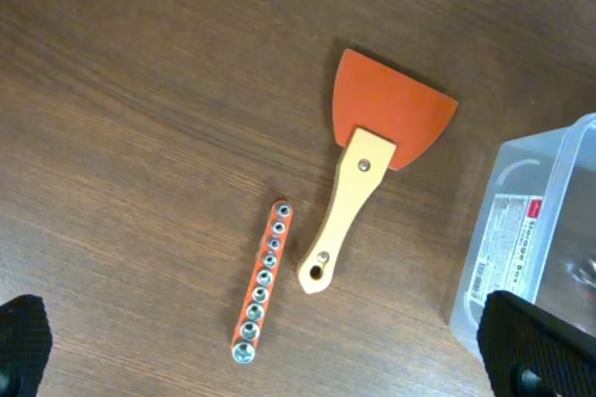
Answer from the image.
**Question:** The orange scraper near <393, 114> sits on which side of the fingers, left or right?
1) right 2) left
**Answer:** 1

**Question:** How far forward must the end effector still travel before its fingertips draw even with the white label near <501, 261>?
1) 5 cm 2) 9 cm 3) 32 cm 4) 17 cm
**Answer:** 4

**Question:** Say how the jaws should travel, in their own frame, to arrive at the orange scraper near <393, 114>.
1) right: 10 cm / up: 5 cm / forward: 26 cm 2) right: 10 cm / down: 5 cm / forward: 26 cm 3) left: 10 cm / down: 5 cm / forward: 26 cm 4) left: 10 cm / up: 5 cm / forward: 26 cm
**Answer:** 2

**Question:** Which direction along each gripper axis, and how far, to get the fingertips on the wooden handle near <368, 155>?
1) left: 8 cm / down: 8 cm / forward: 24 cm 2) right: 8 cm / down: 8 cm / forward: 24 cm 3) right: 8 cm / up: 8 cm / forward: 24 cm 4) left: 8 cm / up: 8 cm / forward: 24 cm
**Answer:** 2

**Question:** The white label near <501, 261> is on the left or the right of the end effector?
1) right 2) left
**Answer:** 1

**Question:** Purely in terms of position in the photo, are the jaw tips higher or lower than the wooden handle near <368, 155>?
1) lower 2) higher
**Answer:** 1

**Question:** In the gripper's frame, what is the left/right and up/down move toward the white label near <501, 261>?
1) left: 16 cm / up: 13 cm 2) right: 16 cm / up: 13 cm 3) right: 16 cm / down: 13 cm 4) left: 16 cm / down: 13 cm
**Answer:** 3

